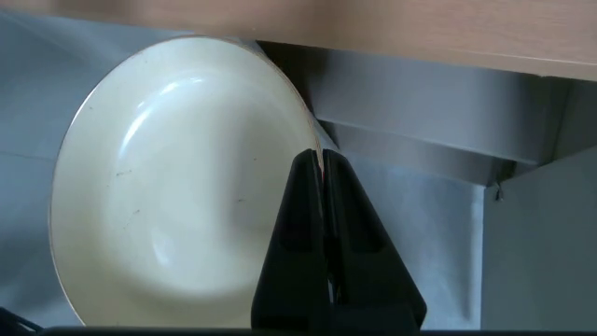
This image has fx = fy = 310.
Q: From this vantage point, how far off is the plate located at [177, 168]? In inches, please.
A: Approx. 7.0 in
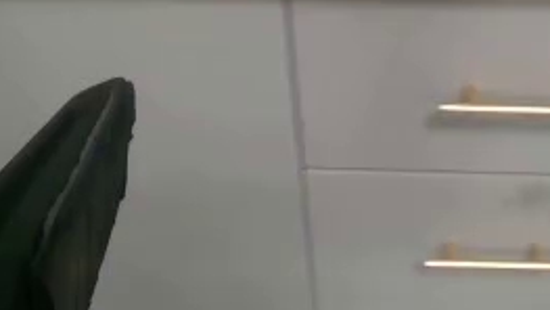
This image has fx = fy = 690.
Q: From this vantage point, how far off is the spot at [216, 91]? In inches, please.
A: Approx. 22.2 in
